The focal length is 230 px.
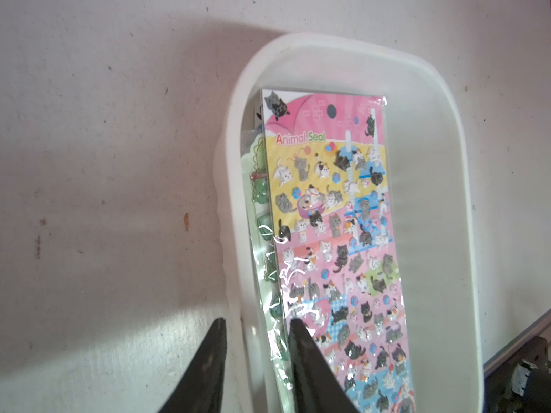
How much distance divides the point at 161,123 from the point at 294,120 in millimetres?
76

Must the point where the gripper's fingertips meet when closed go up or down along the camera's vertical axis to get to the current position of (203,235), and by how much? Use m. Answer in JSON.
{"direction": "up", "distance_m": 0.033}

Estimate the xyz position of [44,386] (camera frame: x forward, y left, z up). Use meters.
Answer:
(0.101, 0.110, -0.080)

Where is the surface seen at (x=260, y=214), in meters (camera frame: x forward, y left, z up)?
(0.127, 0.009, -0.004)

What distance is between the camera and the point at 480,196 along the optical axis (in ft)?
1.03

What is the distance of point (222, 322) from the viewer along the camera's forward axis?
0.09 metres

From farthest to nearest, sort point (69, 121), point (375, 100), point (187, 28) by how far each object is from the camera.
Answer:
point (375, 100) > point (187, 28) > point (69, 121)

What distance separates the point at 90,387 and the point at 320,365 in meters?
0.12

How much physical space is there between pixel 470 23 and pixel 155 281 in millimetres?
432

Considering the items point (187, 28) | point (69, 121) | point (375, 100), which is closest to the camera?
point (69, 121)

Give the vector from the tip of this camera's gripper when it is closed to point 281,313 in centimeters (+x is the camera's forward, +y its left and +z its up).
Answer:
(4.0, -1.2, -0.9)

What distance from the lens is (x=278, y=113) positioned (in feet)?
0.42

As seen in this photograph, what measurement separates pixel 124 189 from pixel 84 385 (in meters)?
0.09

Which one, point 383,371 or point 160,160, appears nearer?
point 160,160

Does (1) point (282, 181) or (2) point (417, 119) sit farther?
(2) point (417, 119)

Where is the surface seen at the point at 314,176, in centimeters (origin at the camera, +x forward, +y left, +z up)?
(14.4, -2.3, 1.7)

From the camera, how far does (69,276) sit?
106mm

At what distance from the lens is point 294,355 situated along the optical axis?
0.287ft

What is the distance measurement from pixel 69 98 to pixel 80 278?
0.276 ft

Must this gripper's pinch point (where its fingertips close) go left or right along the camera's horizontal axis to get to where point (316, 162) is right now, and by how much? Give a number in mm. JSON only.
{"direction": "right", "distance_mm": 33}

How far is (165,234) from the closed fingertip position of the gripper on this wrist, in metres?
0.07

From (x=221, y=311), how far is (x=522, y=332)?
0.47m

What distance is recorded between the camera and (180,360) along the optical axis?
13.2cm

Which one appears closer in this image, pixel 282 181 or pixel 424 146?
pixel 282 181

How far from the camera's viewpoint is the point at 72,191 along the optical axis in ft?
0.35

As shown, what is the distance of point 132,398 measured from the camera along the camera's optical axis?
12.0 centimetres

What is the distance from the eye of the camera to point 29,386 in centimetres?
9.8
